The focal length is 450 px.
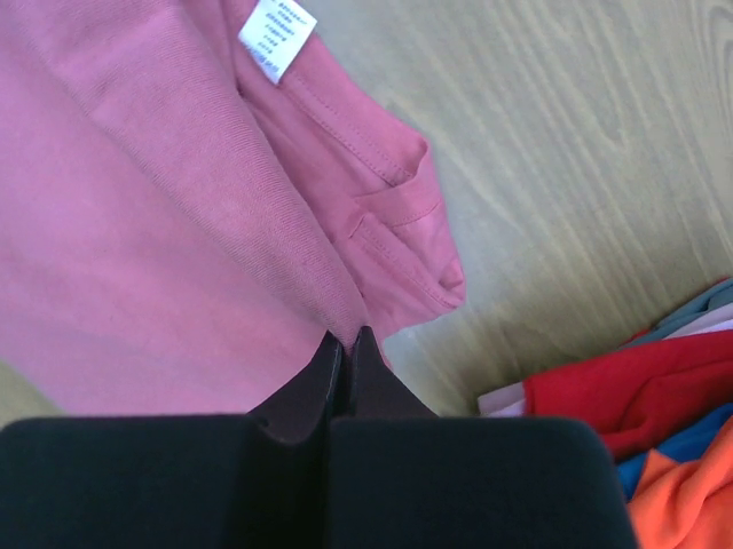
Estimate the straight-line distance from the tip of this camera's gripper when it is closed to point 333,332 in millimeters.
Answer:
12

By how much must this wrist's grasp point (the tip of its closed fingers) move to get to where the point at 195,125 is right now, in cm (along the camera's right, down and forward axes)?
(-5.3, -7.1, 0.2)

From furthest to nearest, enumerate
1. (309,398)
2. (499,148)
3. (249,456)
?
(499,148)
(309,398)
(249,456)

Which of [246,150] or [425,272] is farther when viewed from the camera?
[425,272]

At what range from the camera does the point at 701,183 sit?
25.2cm

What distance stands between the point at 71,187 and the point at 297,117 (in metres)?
0.105

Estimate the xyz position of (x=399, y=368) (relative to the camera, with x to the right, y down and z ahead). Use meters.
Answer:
(0.017, 0.052, 0.255)

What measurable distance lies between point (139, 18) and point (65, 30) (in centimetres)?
3.2

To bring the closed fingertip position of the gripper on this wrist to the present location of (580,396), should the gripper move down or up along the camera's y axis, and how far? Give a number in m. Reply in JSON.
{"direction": "down", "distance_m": 0.035}

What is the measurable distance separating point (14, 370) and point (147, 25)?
189 millimetres

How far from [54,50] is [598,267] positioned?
27.5 centimetres

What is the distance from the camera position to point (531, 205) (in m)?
0.244

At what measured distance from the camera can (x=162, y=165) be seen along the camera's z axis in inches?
6.11

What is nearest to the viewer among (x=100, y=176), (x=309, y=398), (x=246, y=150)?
(x=309, y=398)

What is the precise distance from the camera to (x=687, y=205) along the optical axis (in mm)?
254

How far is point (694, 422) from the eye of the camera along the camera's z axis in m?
0.193

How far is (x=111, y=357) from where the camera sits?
0.215 metres

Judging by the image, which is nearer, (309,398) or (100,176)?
(309,398)

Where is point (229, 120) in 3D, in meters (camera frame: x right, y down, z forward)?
(-0.047, -0.053, 0.151)

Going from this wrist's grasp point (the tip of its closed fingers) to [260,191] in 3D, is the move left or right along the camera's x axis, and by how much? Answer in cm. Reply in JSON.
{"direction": "left", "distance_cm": 3.0}

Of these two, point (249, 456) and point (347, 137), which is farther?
point (347, 137)

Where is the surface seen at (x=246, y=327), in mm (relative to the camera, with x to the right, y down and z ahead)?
(-58, 24, 211)

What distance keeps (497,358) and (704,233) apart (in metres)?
0.141

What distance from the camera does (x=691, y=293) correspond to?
0.266 m

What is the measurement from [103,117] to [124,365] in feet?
0.389

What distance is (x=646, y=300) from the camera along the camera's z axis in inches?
10.38

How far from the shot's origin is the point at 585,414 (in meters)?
0.200
